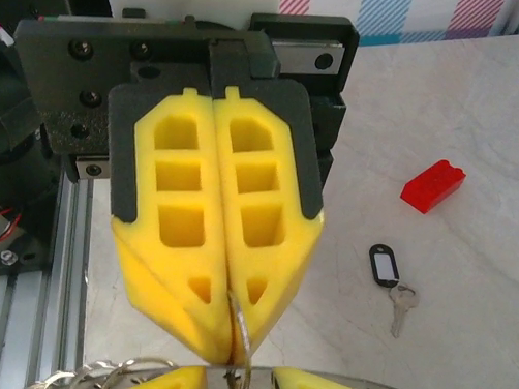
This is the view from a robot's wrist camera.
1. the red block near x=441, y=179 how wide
3.4 cm
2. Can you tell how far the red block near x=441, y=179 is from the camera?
41.7 cm
